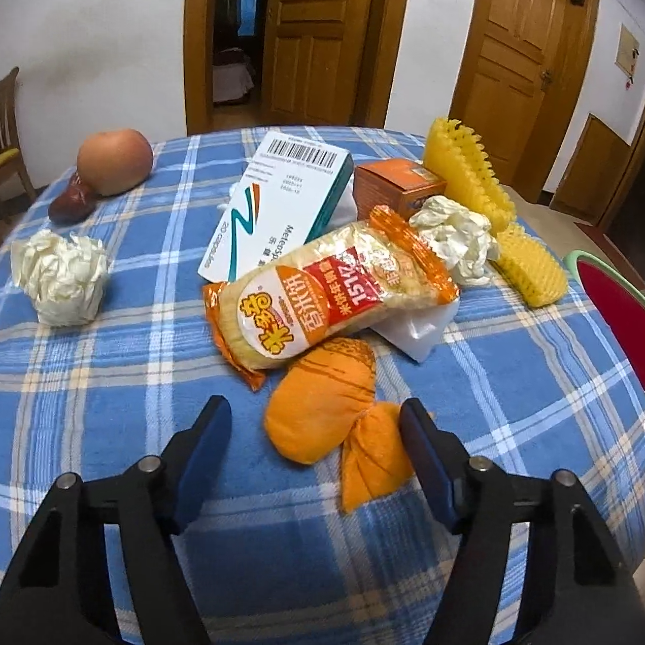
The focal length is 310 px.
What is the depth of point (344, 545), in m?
0.092
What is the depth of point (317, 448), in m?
0.102
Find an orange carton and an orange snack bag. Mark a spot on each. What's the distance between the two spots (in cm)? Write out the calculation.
Orange carton: at (401, 185), depth ≈ 16.3 cm
Orange snack bag: at (347, 279), depth ≈ 11.9 cm
Offset in the image plane ≈ 7.2 cm
Depth offset = 16.3 - 11.9 = 4.4 cm
Total distance = √(offset in the image plane² + depth offset²) = √(7.2² + 4.4²) = 8.4 cm
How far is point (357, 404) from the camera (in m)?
0.110
